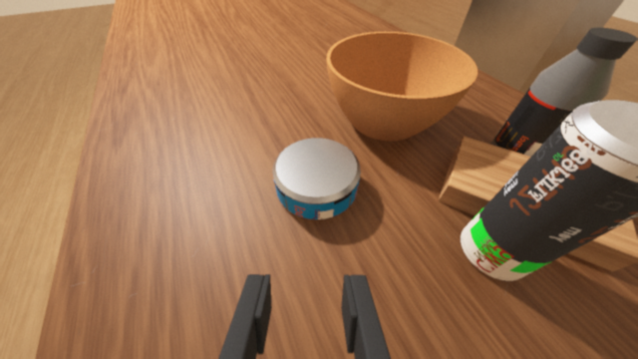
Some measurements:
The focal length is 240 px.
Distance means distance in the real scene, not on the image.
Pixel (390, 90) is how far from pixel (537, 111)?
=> around 0.177m
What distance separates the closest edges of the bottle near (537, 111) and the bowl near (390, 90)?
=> around 0.050m
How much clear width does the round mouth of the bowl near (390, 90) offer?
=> around 0.156m
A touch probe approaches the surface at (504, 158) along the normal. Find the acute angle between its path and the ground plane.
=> around 90°
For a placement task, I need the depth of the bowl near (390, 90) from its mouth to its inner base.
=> around 0.077m
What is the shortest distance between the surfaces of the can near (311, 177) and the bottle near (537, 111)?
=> around 0.170m
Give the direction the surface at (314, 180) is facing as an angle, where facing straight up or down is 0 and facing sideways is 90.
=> around 0°
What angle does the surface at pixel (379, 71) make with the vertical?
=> around 26°
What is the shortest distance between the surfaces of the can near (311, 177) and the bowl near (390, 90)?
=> around 0.039m
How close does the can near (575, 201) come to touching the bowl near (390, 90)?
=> around 0.093m
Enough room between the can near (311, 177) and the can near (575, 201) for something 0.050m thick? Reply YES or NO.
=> YES
